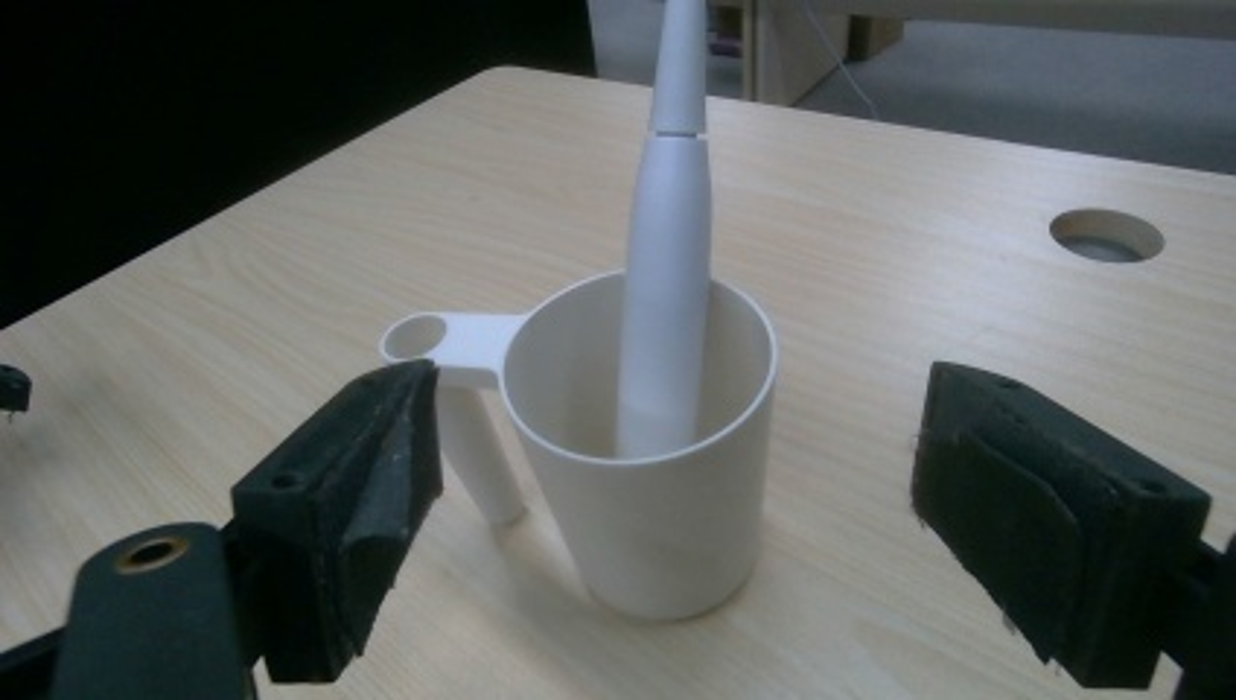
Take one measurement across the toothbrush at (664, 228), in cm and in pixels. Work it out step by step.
Actual size ≈ 2.1 cm
Opposite edges: (632, 226), (710, 233)
Apparent size = sqrt((710 - 632)^2 + (233 - 226)^2) = 78 px
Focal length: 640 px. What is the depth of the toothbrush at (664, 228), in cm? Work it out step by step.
Depth = focal length * actual size / apparent size = 640 * 2.1 / 78 = 17.2 cm
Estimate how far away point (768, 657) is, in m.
0.20
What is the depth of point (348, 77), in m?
0.69
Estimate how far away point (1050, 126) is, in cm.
154.2
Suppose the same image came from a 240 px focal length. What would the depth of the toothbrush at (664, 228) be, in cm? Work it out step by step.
Depth = focal length * actual size / apparent size = 240 * 2.1 / 78 = 6.5 cm
